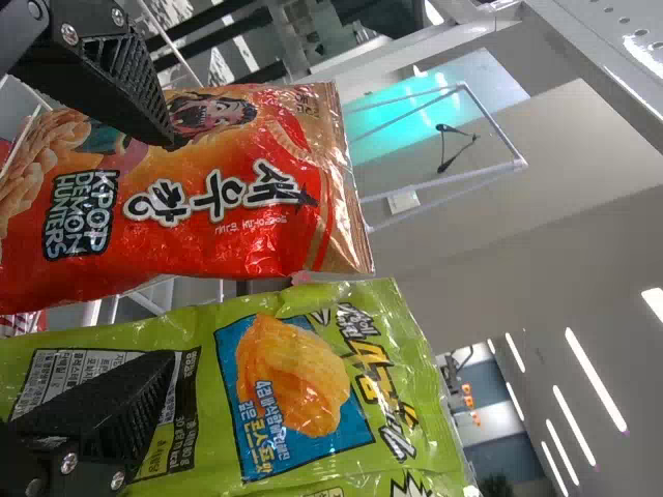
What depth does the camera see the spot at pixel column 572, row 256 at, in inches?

About 59.8 inches.

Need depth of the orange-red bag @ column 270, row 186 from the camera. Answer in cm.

About 20.7 centimetres.

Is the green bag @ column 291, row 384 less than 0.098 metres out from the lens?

No.

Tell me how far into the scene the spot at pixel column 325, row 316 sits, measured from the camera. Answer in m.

About 0.181 metres.

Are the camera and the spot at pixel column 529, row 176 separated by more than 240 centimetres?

No.

